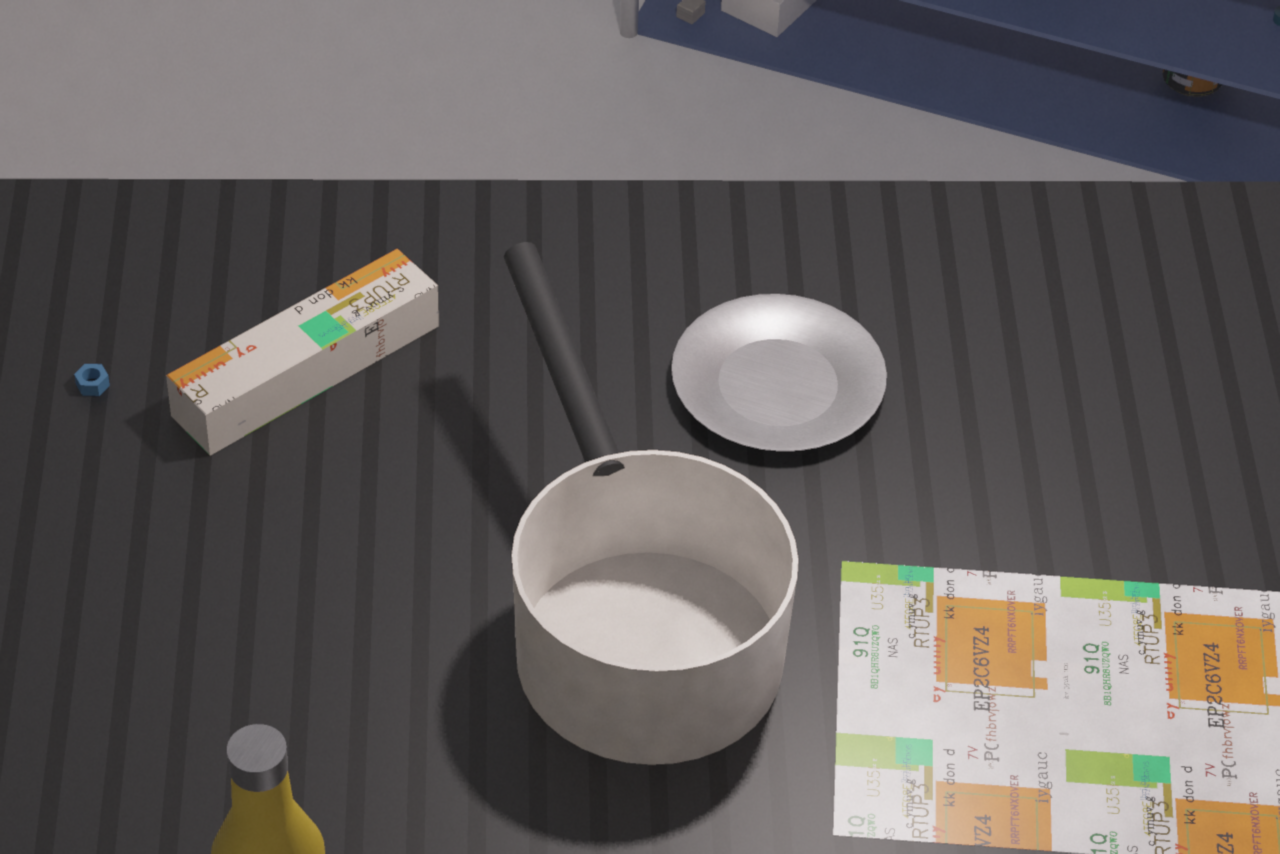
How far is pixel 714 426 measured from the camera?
200.7 centimetres

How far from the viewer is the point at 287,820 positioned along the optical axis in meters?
1.590

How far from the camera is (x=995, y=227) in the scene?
216.1 cm

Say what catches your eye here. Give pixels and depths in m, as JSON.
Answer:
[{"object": "plate", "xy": [779, 372], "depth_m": 2.056}, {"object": "nut", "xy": [92, 374], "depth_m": 2.036}]

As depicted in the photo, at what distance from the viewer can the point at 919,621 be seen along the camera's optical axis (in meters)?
1.921

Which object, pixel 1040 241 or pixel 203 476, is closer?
pixel 203 476

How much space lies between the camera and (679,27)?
336.8cm

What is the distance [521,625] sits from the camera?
5.993 feet

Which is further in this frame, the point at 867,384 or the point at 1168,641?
the point at 867,384

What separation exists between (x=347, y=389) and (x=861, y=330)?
0.347 m

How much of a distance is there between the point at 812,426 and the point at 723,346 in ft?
0.303

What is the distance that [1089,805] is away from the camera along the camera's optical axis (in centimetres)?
183.1

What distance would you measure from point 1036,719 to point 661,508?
265 mm

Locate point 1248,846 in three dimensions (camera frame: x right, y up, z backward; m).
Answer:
(0.359, -0.248, -1.814)

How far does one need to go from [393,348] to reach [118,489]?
0.694 ft

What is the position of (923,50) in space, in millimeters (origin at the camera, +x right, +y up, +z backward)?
(309, 411, -3354)

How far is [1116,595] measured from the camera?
6.364ft
